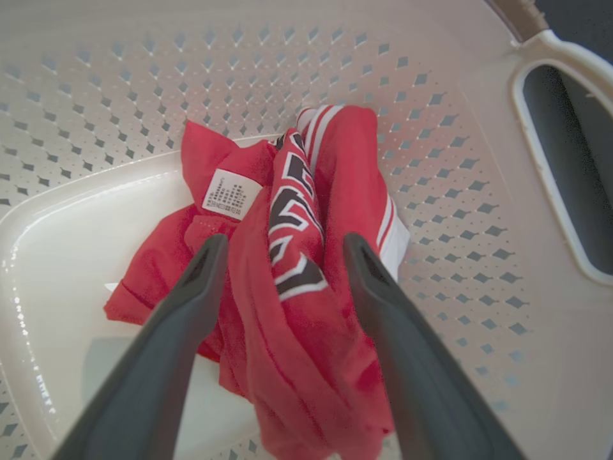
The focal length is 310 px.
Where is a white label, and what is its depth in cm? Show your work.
Pixel: (230, 195)
Endpoints: (225, 215), (239, 175)
Size in pixels = √((239 − 225)² + (215 − 175)²) = 42 px
Real size ≈ 2.5 cm
Distance from the camera = focal length × real size ÷ size in pixels = 310 × 2.5 ÷ 42 = 18.5 cm
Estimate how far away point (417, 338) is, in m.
0.065
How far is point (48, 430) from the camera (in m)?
0.174
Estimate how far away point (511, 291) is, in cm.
15.7
